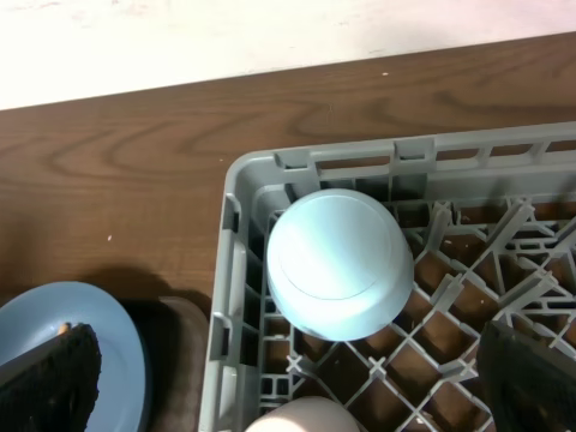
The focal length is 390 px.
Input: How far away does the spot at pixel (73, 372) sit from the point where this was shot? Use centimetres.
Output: roughly 8.3cm
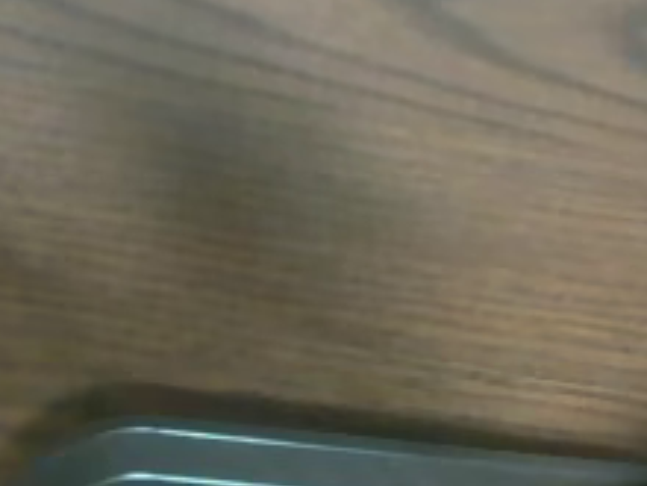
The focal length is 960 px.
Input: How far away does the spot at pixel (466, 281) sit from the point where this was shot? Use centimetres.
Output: roughly 34.1cm
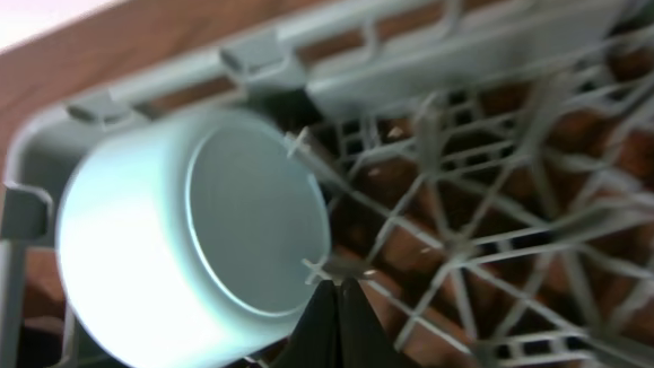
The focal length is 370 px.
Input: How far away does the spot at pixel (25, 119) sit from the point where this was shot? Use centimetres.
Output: roughly 36.2cm
